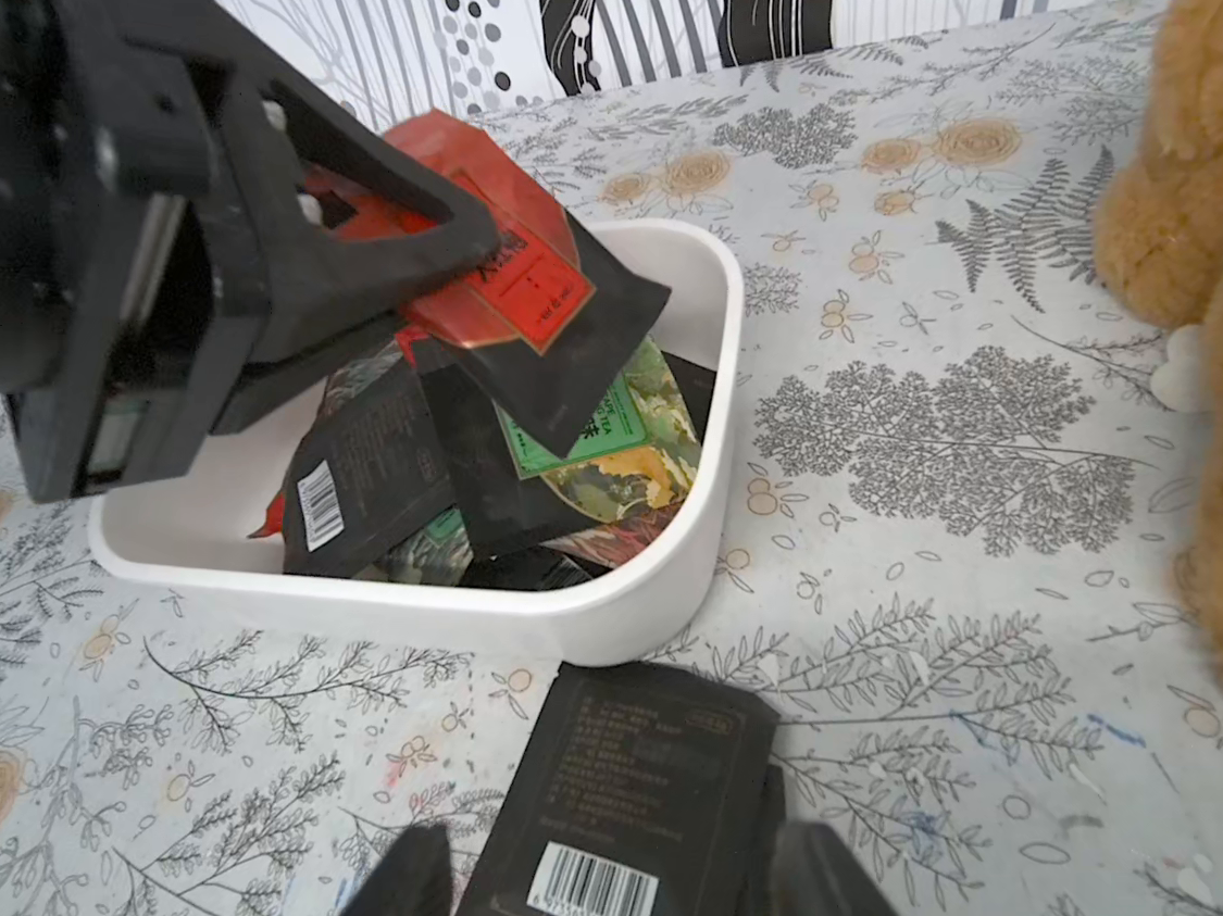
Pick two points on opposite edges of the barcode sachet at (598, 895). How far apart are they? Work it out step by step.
True span: about 3.5 cm
Opposite edges: (535, 873), (649, 914)
Apparent span = sqrt((649 - 535)^2 + (914 - 873)^2) = 121 px
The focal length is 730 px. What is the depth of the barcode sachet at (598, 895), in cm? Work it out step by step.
Distance from the camera = focal length * true span / apparent span = 730 * 3.5 / 121 = 21.1 cm
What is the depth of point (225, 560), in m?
0.311
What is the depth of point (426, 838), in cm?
8.8
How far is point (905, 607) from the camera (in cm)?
23.9
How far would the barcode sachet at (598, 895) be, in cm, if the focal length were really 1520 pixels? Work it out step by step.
Distance from the camera = focal length * true span / apparent span = 1520 * 3.5 / 121 = 44.0 cm
